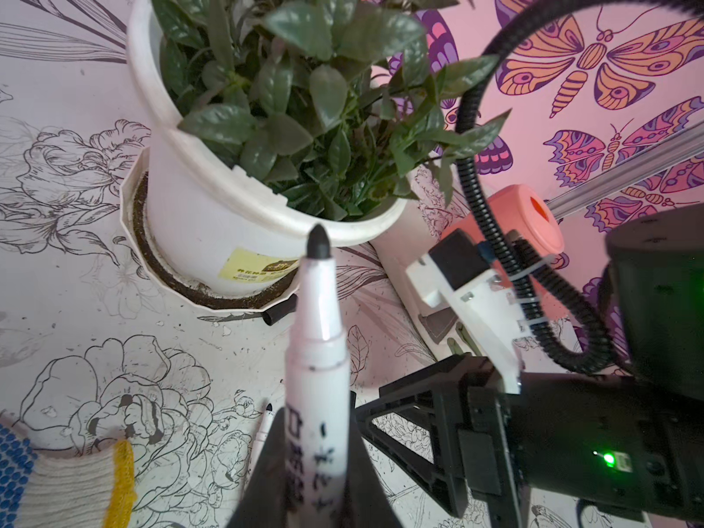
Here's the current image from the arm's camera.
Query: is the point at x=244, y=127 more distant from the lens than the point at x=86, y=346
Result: No.
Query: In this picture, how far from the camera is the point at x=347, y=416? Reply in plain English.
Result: The estimated depth of the point at x=347, y=416 from the camera is 61 mm.
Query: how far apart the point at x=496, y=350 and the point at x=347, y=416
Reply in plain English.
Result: A string stretched from the point at x=496, y=350 to the point at x=347, y=416 would measure 149 mm.
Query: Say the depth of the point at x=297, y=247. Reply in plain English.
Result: The camera is separated from the point at x=297, y=247 by 164 mm.
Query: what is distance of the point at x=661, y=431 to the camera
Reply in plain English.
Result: The camera sees the point at x=661, y=431 at a depth of 149 mm.
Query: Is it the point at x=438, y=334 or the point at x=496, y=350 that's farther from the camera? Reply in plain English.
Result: Of the point at x=438, y=334 and the point at x=496, y=350, the more remote from the camera is the point at x=438, y=334.
